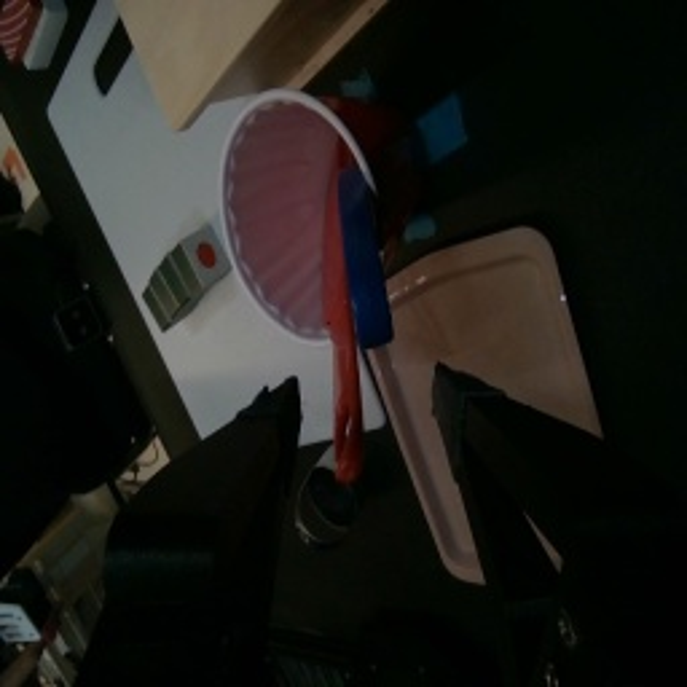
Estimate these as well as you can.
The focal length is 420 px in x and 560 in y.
Of point <307, 607> and point <500, 336>, nearest the camera position is point <500, 336>.
The camera's distance to point <642, 422> comes out to 0.265 meters.
The distance between the lens and point <68, 540> is 1.786 meters.
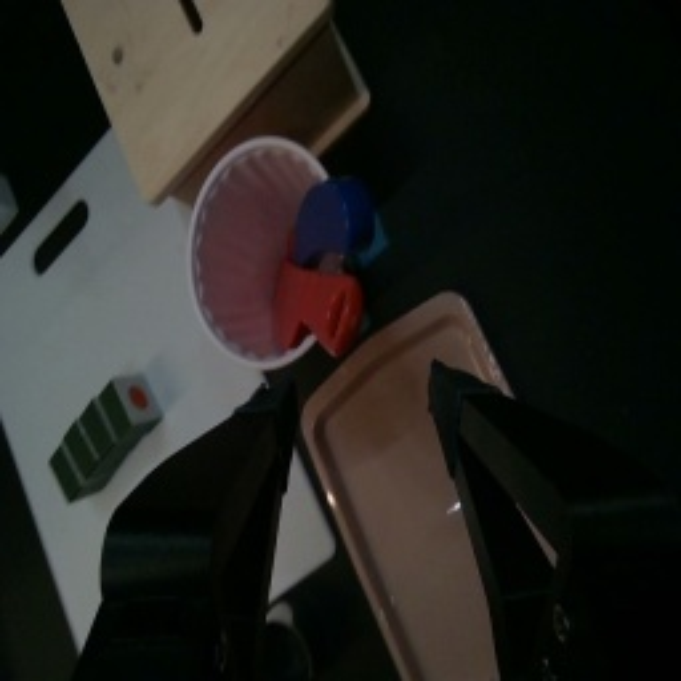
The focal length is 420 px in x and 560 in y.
Of point <216, 293> and point <307, 144>, nearest the camera position is point <216, 293>.
The camera's distance to point <304, 629> comes out to 0.333 meters.
The distance between the lens and point <184, 94> is 0.251 meters.
